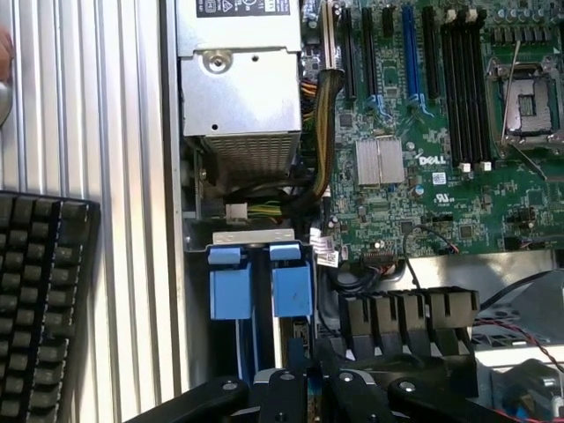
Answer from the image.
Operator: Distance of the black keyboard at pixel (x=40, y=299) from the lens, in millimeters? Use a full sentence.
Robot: From the look of it, the black keyboard at pixel (x=40, y=299) is 302 millimeters from the camera.
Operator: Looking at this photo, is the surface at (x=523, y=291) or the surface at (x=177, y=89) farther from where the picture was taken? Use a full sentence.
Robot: Seen from the camera, of the surface at (x=523, y=291) and the surface at (x=177, y=89) the further one is the surface at (x=523, y=291).
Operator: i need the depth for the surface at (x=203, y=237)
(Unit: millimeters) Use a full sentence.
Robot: The distance from the camera to the surface at (x=203, y=237) is 201 millimeters.
